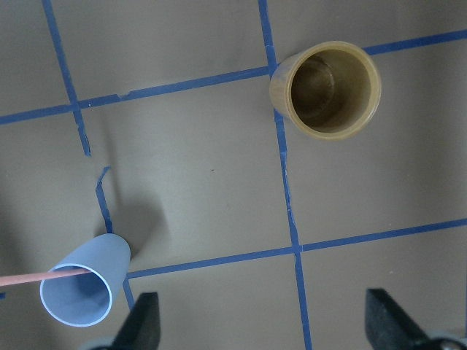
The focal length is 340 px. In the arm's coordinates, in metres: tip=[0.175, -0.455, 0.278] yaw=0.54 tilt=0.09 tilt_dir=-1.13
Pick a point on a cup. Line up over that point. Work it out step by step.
Cup: at (325, 87)
Where the gripper would land: (246, 176)
Error right in the image ~ 0.093 m
Error up in the image ~ 0.109 m
Image right, in the arm's axes = (cos(yaw), sin(yaw)) = (cos(0.54), sin(0.54)) = (0.858, 0.514)
Image up, in the arm's axes = (-sin(yaw), cos(yaw)) = (-0.514, 0.858)
Move = error right * image right + error up * image up = 0.093 * (0.858, 0.514) + 0.109 * (-0.514, 0.858) = (0.024, 0.141) m
Goal = tip + move = (0.175, -0.455) + (0.024, 0.141) = (0.199, -0.314) m
Distance to move = sqrt(0.024**2 + 0.141**2) = 0.143 m
Lined up to begin with (within 0.02 m)? 0.143 >= 0.02, so no
